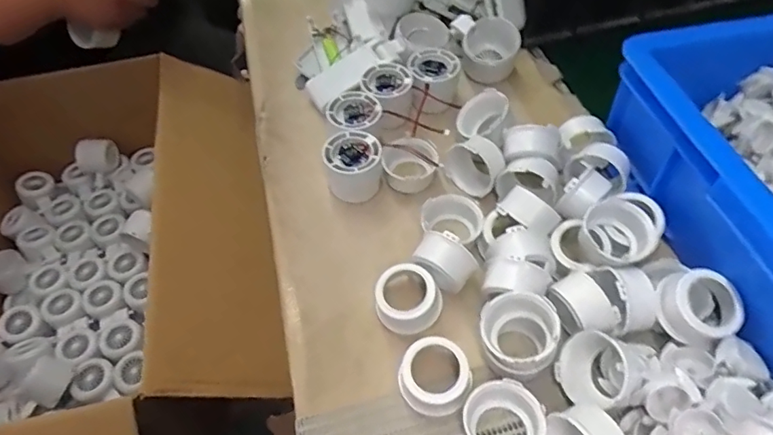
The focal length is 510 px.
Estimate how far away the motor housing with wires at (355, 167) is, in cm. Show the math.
Opposite edges: (351, 130), (351, 203)
Physical size: about 6.9 cm
Size in the image = 203 - 130 = 73 px
Distance = focal length * physical size / size in the image = 510 * 6.9 / 73 = 48.2 cm
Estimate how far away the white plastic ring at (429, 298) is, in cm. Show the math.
Opposite edges: (408, 262), (408, 335)
Physical size: about 5.9 cm
Size in the image = 335 - 262 = 73 px
Distance = focal length * physical size / size in the image = 510 * 5.9 / 73 = 41.2 cm
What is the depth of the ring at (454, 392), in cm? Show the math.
Opposite edges: (434, 336), (434, 417)
Physical size: about 5.9 cm
Size in the image = 417 - 336 = 81 px
Distance = focal length * physical size / size in the image = 510 * 5.9 / 81 = 37.1 cm
